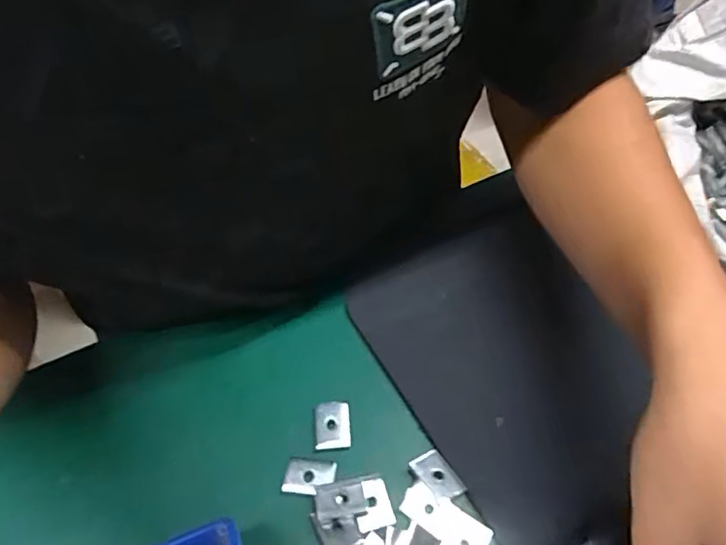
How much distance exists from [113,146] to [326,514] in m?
0.210

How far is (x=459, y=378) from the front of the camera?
345 millimetres

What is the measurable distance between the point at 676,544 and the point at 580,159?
0.188 metres

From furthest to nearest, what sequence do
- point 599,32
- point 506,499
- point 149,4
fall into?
point 599,32
point 506,499
point 149,4

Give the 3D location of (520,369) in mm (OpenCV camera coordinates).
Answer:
(99, 61, 345)

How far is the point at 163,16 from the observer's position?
187 mm

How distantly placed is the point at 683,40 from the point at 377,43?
0.290 m

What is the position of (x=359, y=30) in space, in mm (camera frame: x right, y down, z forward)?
(-1, -92, 211)

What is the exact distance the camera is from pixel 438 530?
293 millimetres

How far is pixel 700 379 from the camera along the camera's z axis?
0.218m

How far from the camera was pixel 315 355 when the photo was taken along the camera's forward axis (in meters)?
0.359

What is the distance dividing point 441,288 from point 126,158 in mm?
224

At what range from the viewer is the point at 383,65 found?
0.226 meters

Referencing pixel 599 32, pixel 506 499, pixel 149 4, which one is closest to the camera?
pixel 149 4

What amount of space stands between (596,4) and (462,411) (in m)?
0.254

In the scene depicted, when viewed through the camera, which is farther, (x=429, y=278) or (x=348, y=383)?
(x=429, y=278)

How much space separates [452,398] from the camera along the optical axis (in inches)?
13.29

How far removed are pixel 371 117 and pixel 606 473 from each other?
0.228 meters

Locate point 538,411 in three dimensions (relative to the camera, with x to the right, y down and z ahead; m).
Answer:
(0.106, 0.084, 0.329)

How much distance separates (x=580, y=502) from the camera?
0.295m

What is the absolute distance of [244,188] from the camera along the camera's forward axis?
26.1 cm

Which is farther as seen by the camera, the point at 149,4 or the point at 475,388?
the point at 475,388

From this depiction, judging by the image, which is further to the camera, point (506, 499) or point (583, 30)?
point (583, 30)
